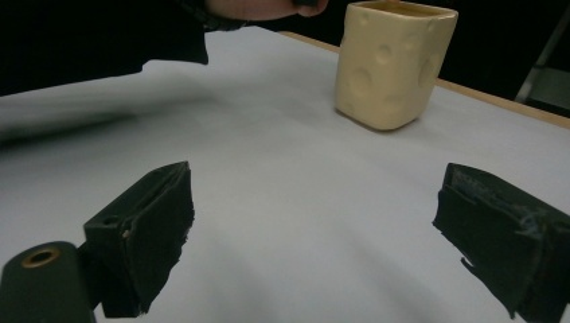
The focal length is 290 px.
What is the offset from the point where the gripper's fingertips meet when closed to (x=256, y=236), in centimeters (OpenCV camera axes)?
(-2.7, 4.2, 7.6)

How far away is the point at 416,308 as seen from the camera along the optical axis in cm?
15.3

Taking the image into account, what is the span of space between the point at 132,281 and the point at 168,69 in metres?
0.424

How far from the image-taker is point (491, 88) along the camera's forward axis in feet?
4.887

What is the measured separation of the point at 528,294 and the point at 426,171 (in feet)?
0.668

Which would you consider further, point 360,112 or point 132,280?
point 360,112

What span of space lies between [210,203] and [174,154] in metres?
0.074

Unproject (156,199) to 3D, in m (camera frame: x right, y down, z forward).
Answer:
(-0.031, 0.009, 0.071)

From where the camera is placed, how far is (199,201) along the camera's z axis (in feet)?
0.697

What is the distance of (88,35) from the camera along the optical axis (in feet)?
0.746

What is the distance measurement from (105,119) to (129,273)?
296 mm

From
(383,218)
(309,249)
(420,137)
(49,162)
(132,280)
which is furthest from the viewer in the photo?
(420,137)

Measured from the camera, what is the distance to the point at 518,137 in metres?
0.307

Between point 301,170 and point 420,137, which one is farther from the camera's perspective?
point 420,137

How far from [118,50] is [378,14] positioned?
0.729 ft

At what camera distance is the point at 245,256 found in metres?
0.176

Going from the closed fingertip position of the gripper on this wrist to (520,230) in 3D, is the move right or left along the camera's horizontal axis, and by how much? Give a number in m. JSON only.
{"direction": "right", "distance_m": 0.043}

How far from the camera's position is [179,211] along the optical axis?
0.272 feet

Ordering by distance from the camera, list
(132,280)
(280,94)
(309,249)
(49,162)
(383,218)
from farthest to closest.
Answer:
1. (280,94)
2. (49,162)
3. (383,218)
4. (309,249)
5. (132,280)

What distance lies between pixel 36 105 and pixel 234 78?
0.754 feet

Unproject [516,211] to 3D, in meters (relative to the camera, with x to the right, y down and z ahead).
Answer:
(0.052, 0.011, 0.065)

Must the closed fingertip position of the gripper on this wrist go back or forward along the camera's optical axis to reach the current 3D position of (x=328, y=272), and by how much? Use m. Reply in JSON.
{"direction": "forward", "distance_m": 0.057}

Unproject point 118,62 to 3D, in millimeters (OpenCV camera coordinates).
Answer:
(-142, -84, 248)

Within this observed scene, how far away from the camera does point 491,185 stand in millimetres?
75

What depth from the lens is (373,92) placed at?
0.925 ft

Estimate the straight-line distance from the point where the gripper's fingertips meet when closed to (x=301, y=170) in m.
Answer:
0.135

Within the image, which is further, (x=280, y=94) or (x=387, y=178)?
(x=280, y=94)
